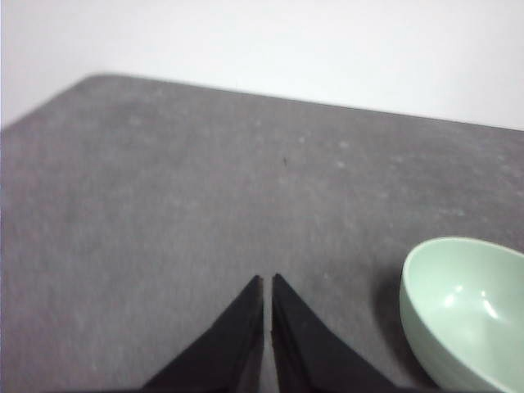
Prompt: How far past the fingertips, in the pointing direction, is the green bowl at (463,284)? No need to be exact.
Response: 0.14 m forward.

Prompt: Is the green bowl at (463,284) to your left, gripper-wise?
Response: Nope

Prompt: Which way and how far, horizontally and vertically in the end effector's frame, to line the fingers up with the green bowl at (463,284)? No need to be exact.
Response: 0.15 m right; 0.09 m down.

